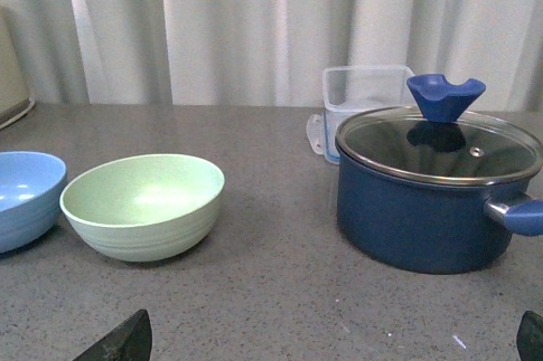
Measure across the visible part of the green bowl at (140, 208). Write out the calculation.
Real size ≈ 12.2 cm
Opposite edges: (62, 207), (218, 207)
Size in pixels = 218 - 62 = 156 px
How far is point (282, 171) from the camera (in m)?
0.53
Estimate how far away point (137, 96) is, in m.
0.76
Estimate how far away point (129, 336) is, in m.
0.09
